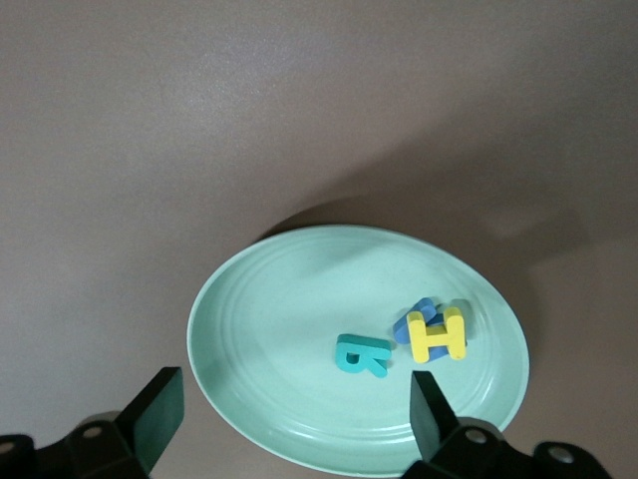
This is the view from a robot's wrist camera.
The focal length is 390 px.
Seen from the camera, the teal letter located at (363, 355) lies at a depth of 9.3 in.
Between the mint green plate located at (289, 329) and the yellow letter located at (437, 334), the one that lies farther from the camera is the mint green plate.
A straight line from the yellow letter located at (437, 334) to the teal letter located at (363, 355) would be 1.9 in long.
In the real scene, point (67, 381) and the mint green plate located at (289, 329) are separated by 8.5 in, point to point.
